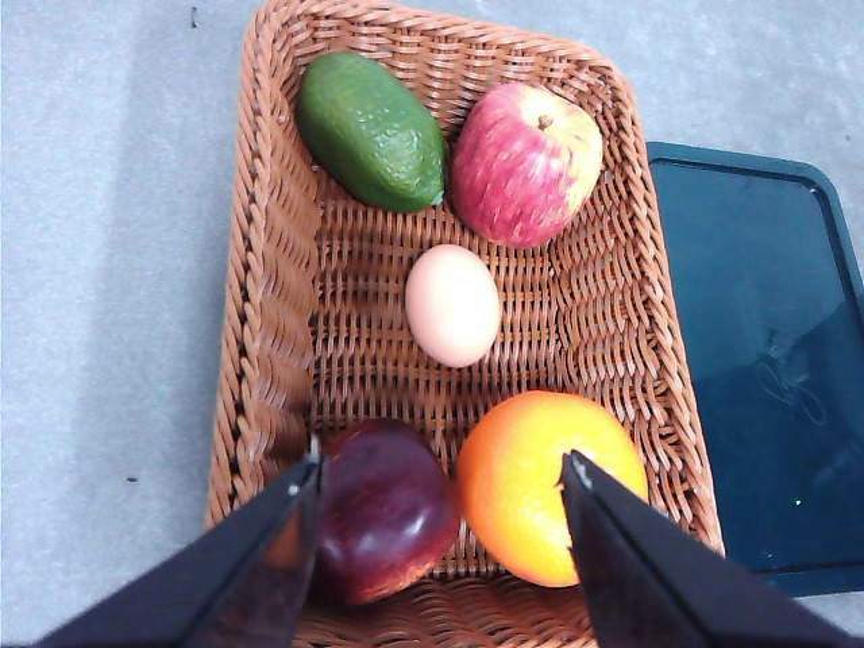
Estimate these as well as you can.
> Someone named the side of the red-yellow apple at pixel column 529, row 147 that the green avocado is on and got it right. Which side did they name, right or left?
left
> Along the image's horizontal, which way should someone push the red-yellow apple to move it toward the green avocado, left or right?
left
